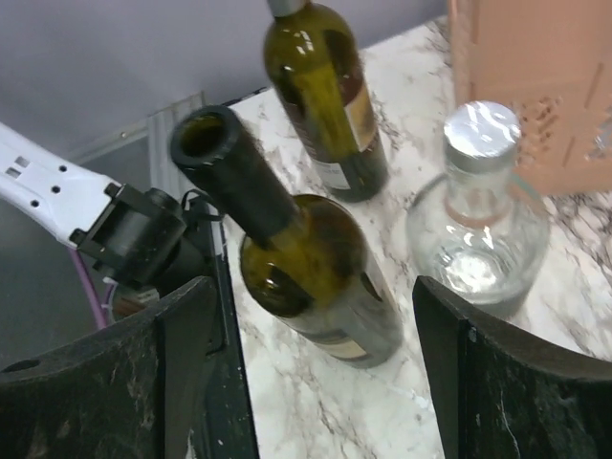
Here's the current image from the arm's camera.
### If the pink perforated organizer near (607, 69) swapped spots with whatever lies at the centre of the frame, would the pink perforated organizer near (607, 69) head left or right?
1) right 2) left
2)

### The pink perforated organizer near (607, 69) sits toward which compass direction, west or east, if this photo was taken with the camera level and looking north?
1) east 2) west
1)

